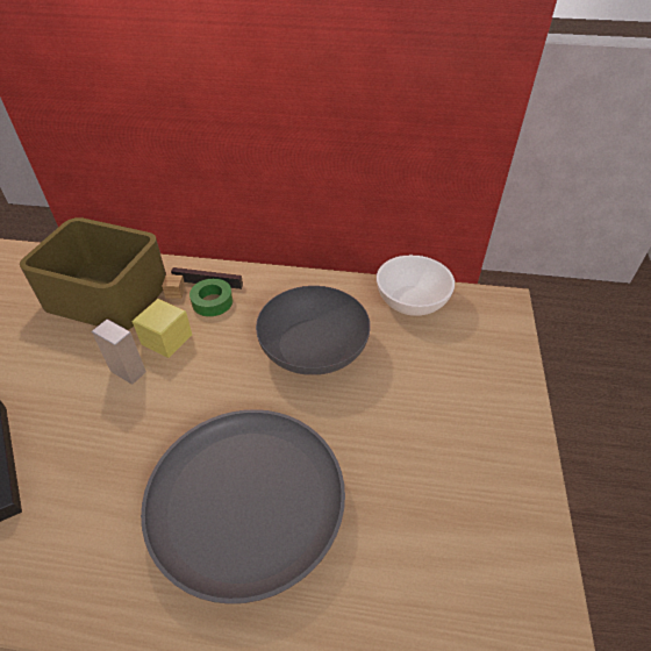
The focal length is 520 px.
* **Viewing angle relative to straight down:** 44 degrees
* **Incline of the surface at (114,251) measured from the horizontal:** 90 degrees
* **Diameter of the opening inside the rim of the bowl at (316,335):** 5.4 in
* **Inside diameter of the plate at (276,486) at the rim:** 7.4 in
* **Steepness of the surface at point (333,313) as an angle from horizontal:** 38 degrees
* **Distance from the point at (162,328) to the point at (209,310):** 3.3 in
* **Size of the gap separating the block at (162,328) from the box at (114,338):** 1.1 in
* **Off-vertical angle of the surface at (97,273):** 90 degrees
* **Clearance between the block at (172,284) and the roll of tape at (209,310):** 0.6 in
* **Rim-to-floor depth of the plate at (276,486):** 0.6 in
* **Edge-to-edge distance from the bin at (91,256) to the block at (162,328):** 1.3 in
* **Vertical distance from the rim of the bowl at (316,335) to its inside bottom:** 1.4 in
